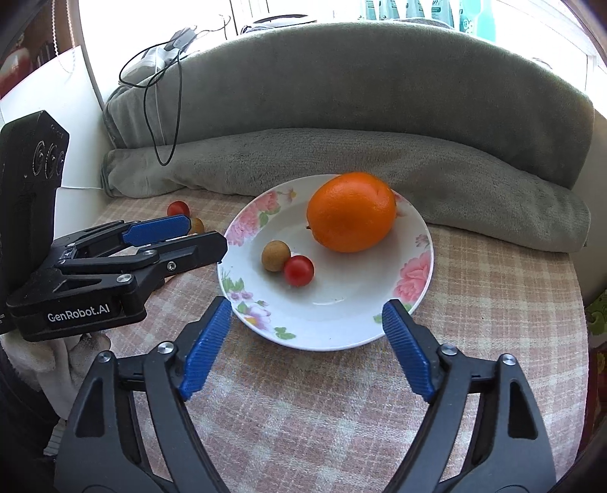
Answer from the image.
> Which of these is longer in real life, the orange seen at (351, 212) or the red cherry tomato seen at (298, 269)?
(1) the orange
(2) the red cherry tomato
(1)
> Is the small tan ball-shaped fruit seen at (277, 252) too wide for gripper fingers that max out at 0.4 inches?
(1) No
(2) Yes
(2)
> Going from the orange seen at (351, 212) to the small tan ball-shaped fruit seen at (277, 252), what are the camera-frame left/right, up/down and forward/back distances?
(1) 2.2 inches to the left, 1.2 inches down, 0.9 inches forward
(2) 2.2 inches to the right, 1.2 inches up, 0.9 inches forward
(3) 2.2 inches to the left, 1.2 inches up, 0.9 inches forward
(4) 2.2 inches to the right, 1.2 inches down, 0.9 inches forward
(1)
